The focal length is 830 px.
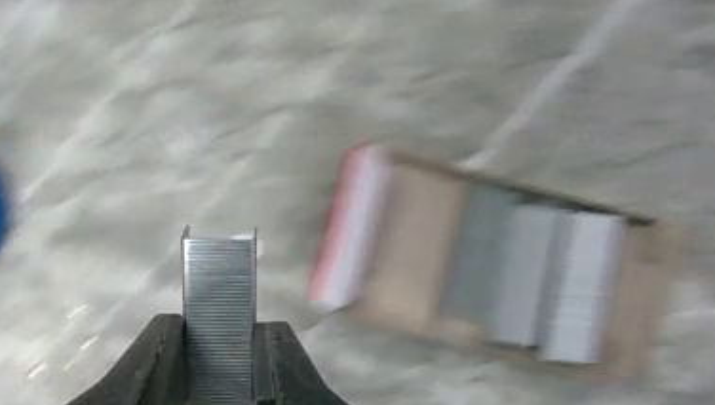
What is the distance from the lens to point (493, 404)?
0.685ft

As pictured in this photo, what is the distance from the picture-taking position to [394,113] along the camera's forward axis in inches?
7.76

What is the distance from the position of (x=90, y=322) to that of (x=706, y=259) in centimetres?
15.0

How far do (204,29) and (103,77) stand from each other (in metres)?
0.026

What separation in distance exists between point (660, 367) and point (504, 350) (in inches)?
1.50

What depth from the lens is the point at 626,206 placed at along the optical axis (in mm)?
205

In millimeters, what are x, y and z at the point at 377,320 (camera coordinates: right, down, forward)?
(4, 29, 203)

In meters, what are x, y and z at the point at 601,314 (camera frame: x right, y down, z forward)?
(0.058, 0.027, 0.205)

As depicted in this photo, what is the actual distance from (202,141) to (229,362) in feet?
0.199

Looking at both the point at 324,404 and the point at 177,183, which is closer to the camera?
the point at 324,404

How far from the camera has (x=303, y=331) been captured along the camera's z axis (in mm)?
203

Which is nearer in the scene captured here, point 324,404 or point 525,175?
point 324,404

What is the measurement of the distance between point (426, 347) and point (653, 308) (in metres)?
0.055

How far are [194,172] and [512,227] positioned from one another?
7.7 cm

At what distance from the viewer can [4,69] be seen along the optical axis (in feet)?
0.619

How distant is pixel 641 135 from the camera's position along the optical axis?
0.663 feet

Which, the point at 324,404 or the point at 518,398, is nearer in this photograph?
the point at 324,404

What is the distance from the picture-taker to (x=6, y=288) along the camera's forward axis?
19.6 centimetres

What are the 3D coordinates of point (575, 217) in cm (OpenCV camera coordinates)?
(5.0, 0.4, 20.1)

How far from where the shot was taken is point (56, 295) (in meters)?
0.197

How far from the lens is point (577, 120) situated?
0.658ft
